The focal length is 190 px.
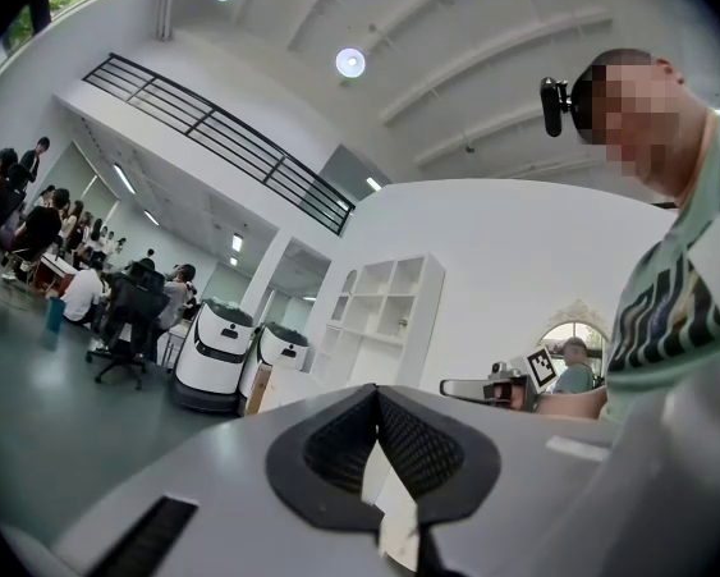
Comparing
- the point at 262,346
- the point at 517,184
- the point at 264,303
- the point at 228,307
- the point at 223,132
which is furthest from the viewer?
the point at 264,303

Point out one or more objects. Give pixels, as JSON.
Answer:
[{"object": "ornate arched mirror", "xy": [579, 335]}]

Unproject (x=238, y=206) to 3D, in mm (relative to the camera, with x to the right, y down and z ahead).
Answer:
(-1795, -1203, 2478)

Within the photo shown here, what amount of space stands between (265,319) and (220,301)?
250.19 inches

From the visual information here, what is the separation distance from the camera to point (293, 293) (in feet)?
25.052

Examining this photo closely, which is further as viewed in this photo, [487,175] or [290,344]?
[487,175]

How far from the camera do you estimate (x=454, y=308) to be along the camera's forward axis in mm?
1238

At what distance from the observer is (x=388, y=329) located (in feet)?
4.672

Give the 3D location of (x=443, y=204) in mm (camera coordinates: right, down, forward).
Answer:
(845, -871, 1787)

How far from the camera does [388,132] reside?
14.202ft

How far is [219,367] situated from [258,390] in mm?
466

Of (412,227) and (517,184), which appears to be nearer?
(517,184)

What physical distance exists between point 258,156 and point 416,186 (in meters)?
2.568

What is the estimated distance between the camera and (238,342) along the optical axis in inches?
68.24

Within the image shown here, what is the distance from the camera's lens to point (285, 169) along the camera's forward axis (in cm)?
297.8

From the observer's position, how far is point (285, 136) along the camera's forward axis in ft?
9.694

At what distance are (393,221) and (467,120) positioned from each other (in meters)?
3.843

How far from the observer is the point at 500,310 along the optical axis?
38.86 inches
